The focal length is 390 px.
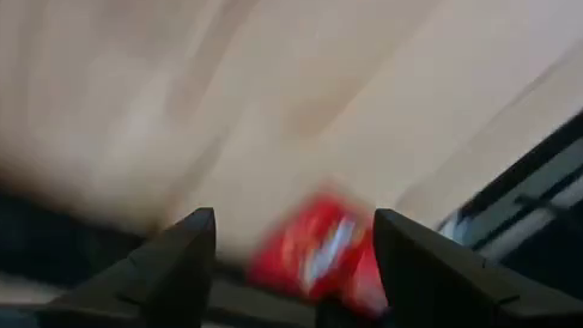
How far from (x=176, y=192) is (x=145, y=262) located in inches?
6.68

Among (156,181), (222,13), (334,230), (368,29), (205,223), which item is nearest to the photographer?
(205,223)

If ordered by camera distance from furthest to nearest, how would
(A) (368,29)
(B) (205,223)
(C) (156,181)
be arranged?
(C) (156,181), (A) (368,29), (B) (205,223)

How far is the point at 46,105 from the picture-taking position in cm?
18.2

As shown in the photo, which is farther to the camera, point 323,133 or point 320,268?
point 320,268

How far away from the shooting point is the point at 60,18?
0.528 feet

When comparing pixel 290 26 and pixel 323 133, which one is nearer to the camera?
pixel 290 26

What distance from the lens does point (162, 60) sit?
0.18 metres

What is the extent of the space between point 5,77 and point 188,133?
0.09 meters

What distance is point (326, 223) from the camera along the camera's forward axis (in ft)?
0.91

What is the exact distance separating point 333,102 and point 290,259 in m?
0.13

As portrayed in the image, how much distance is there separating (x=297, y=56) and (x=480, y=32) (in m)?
0.10

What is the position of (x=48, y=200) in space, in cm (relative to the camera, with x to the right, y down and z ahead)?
(-14.2, 2.1, 21.6)

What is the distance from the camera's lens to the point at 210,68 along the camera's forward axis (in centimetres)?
19.1

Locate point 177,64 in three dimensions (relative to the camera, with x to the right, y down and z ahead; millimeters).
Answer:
(-56, -49, 186)

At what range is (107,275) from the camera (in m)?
0.07

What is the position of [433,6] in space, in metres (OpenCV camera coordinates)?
(0.071, -0.079, 0.198)

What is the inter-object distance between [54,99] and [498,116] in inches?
10.12

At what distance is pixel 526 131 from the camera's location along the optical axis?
267 mm

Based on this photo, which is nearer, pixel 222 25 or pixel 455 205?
pixel 222 25

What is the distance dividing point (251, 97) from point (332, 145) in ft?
0.20

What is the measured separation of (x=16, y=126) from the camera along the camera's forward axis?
185 millimetres

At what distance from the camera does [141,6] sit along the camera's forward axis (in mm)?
166
